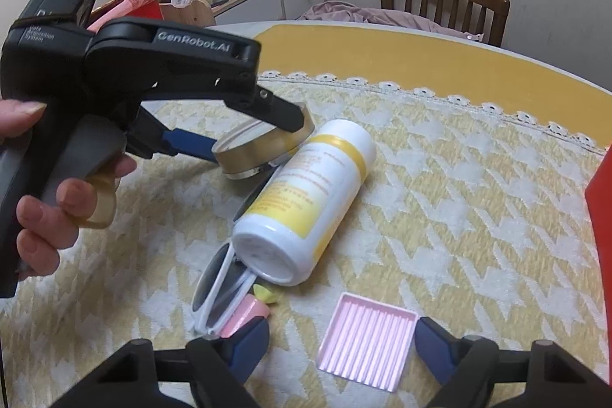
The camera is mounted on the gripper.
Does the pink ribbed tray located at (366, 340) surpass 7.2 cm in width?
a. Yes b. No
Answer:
b. No
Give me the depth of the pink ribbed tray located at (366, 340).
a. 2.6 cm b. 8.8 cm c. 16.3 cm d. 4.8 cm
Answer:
c. 16.3 cm
